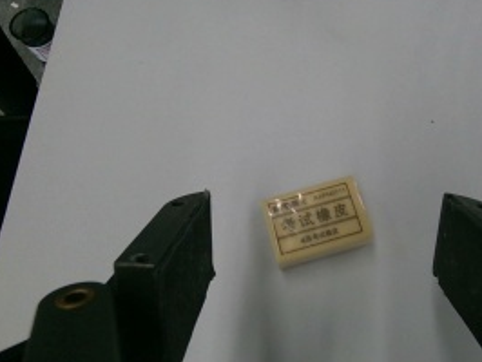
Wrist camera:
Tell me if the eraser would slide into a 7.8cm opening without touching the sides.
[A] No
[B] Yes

[B] Yes

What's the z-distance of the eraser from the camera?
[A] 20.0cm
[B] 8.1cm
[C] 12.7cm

[C] 12.7cm

